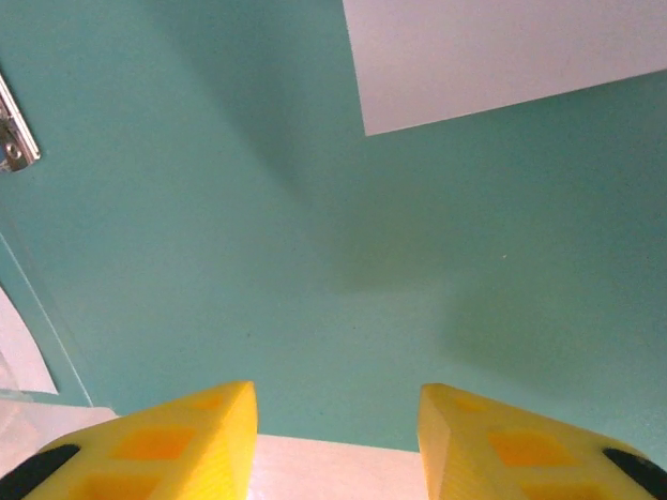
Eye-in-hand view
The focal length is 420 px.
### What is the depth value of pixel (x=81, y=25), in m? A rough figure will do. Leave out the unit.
0.11

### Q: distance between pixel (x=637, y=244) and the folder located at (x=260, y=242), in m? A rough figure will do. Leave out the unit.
0.08

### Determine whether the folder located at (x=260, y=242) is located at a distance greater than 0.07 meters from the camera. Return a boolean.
true

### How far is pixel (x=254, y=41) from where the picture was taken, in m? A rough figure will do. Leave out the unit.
0.09

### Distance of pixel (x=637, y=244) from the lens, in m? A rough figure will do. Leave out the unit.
0.08

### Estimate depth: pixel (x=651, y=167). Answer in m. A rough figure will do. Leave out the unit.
0.07

